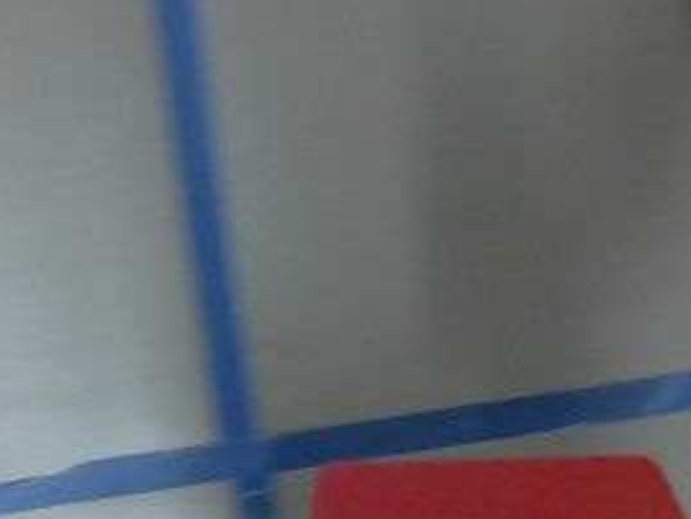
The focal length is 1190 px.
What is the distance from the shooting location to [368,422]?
0.290 meters

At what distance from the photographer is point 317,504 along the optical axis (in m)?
0.159

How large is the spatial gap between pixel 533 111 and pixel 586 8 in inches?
1.04

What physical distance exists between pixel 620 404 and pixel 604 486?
0.431 ft

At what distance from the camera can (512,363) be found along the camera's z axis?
288mm

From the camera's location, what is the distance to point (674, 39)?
27.6 cm

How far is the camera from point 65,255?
286 millimetres

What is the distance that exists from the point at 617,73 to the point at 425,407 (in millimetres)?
92

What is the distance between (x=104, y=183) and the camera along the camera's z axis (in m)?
0.283

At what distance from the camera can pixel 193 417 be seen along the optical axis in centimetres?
29.1

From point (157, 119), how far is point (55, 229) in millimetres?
36

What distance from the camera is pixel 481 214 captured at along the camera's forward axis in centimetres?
28.3

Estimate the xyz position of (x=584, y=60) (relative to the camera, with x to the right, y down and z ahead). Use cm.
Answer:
(5.6, -4.6, 27.7)

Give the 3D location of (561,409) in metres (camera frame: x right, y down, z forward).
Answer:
(0.053, 0.037, 0.289)

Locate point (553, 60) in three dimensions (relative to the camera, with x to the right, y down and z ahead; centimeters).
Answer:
(4.8, -4.6, 27.7)

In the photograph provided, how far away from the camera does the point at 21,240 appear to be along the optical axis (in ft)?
0.937

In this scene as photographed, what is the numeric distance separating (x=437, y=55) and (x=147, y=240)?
0.081 m

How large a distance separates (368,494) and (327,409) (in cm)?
13.0
